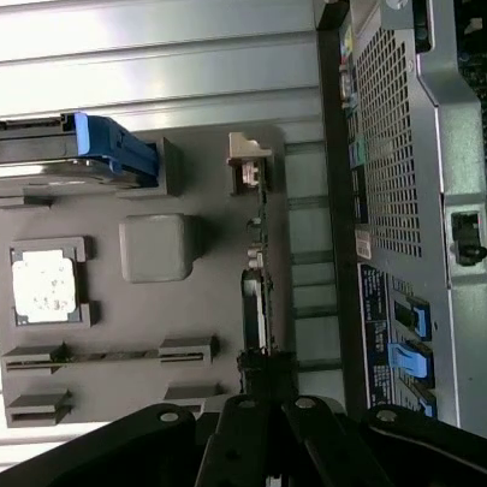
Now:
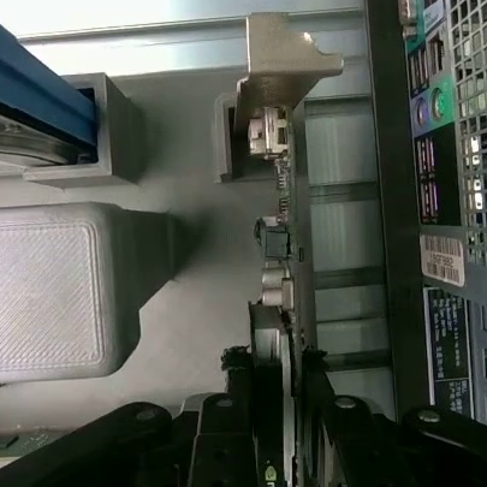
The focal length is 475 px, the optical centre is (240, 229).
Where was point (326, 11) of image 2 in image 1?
[298, 86]
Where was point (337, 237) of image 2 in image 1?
[305, 231]
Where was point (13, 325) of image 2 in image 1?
[146, 258]
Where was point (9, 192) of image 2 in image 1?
[98, 203]
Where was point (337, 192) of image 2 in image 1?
[305, 202]
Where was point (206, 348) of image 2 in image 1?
[218, 297]
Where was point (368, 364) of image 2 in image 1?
[325, 314]
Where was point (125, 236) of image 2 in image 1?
[186, 225]
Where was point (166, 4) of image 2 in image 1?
[196, 83]
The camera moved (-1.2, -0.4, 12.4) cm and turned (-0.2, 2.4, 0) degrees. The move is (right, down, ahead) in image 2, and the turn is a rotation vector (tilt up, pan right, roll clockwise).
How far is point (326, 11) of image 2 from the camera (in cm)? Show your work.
Same point in image 1: (298, 86)
Lens distortion: small
Corrected for the turn = (298, 86) rotated by (0.2, -2.4, 0) degrees = (278, 85)
Disparity in y = 85 - 11 = 74 px
Pixels from centre = 85 - 229 = -144 px
Depth = (focal length × move down - pixels from centre × move ahead) / disparity = (475 × (-0.4) - (-144) × 12.4) / 74 = (-190 - (-1785.6)) / 74 = 1595.6 / 74 = 21.6 cm
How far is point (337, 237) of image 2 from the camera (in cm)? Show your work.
Same point in image 1: (305, 231)
Lens distortion: small
Corrected for the turn = (305, 231) rotated by (0.2, -2.4, 0) degrees = (285, 229)
Disparity in x = 285 - 337 = -52 px
Pixels from centre = 285 - 240 = 45 px
Depth = (focal length × move right - pixels from centre × move ahead) / disparity = (475 × (-1.2) - 45 × 12.4) / (-52) = (-570 - 558) / (-52) = -1128 / (-52) = 21.7 cm
